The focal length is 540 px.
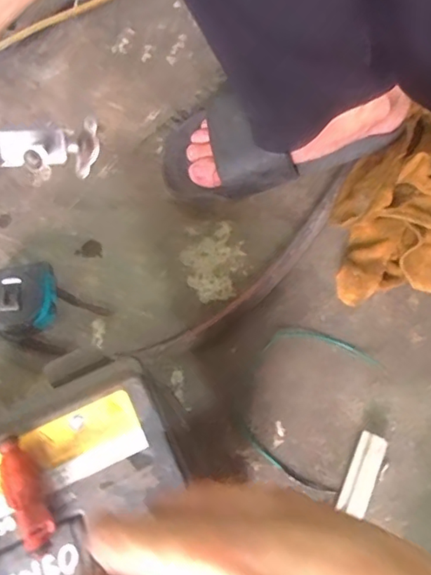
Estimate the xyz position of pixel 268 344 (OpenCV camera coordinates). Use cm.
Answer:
(5.4, 5.8, 55.9)

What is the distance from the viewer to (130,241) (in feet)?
1.901

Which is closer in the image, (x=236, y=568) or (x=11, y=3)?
(x=236, y=568)

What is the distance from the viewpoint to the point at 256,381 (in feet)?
1.800

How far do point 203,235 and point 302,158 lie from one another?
13.2cm

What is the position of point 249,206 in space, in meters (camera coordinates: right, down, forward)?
(0.037, -0.090, 0.597)

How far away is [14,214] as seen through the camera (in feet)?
1.933

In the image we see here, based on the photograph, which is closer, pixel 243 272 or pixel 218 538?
pixel 218 538

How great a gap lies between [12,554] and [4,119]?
1.558 feet

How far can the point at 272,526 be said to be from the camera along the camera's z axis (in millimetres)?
197

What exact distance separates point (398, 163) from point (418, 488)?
321 mm

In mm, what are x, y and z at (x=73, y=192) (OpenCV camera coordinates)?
(-156, -104, 594)

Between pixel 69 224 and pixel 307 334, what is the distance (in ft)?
0.911

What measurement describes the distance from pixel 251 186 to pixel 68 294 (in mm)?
224

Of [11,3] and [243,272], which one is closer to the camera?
[11,3]

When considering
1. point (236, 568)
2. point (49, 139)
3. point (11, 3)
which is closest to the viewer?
point (236, 568)

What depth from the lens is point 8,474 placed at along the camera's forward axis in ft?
1.064

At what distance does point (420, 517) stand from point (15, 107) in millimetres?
607

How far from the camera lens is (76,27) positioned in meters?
0.657

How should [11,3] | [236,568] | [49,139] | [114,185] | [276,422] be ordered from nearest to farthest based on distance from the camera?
[236,568] < [11,3] < [49,139] < [276,422] < [114,185]

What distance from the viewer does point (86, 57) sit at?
649 millimetres

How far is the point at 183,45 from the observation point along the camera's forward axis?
65.6 centimetres

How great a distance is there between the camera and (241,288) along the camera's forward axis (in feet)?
1.872
